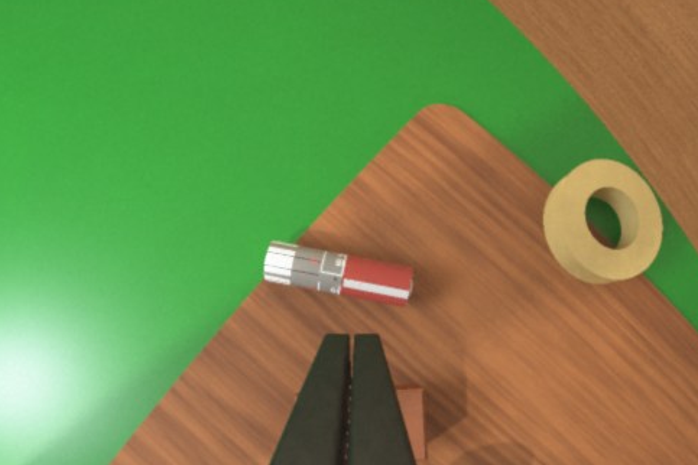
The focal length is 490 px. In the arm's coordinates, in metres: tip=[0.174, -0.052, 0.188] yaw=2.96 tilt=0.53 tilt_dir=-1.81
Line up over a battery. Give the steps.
Battery: pixel (338, 273)
Spot straight below the gripper: (354, 349)
Offset right in the image ≈ -0.007 m
Offset up in the image ≈ 0.033 m
Image right, in the arm's axes = (cos(yaw), sin(yaw)) = (cos(2.96), sin(2.96)) = (-0.984, 0.181)
Image up, in the arm's axes = (-sin(yaw), cos(yaw)) = (-0.181, -0.984)
Move = offset right × image right + offset up × image up = -0.007 × (-0.984, 0.181) + 0.033 × (-0.181, -0.984) = (0.001, -0.034) m
New position = tip + move = (0.174, -0.052) + (0.001, -0.034) = (0.175, -0.086) m
Length of the move = √(0.001² + (-0.034)²) = 0.034 m
Already lined up (within 0.02 m)? 0.034 ≥ 0.02, so no
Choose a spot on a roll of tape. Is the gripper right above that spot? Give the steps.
Roll of tape: pixel (629, 211)
Spot straight below the gripper: (354, 349)
Offset right in the image ≈ 0.140 m
Offset up in the image ≈ 0.067 m
Image right, in the arm's axes = (cos(yaw), sin(yaw)) = (cos(2.96), sin(2.96)) = (-0.984, 0.181)
Image up, in the arm's axes = (-sin(yaw), cos(yaw)) = (-0.181, -0.984)
Move = offset right × image right + offset up × image up = 0.140 × (-0.984, 0.181) + 0.067 × (-0.181, -0.984) = (-0.150, -0.041) m
New position = tip + move = (0.174, -0.052) + (-0.150, -0.041) = (0.024, -0.093) m
Length of the move = √((-0.150)² + (-0.041)²) = 0.156 m
Lined up (within 0.02 m)? 0.156 ≥ 0.02, so no
